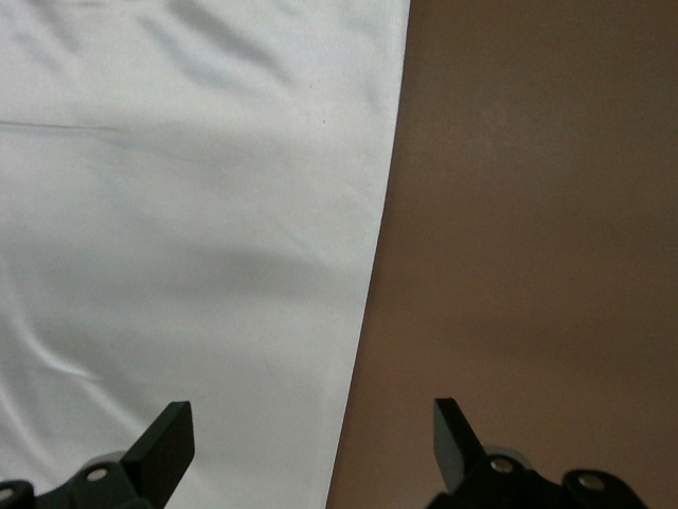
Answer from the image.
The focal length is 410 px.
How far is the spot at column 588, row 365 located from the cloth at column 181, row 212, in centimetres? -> Close to 34.0cm.
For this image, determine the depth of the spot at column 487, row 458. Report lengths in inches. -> I'd estimate 4.3in.
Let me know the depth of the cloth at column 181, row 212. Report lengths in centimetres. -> 30.2cm or so.
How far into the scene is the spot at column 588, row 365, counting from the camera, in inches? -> It's about 12.9in away.
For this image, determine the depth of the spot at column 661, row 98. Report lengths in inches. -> Roughly 10.8in.
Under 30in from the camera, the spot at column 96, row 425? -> yes
